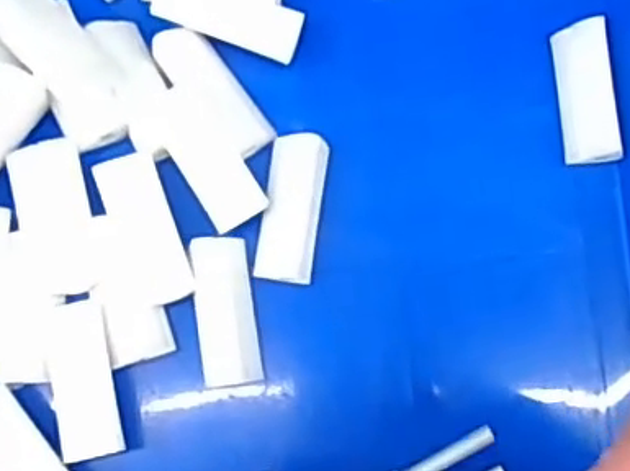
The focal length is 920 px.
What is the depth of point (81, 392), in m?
0.271
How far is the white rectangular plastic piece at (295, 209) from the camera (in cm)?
29.1
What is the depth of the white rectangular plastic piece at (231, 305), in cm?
28.3
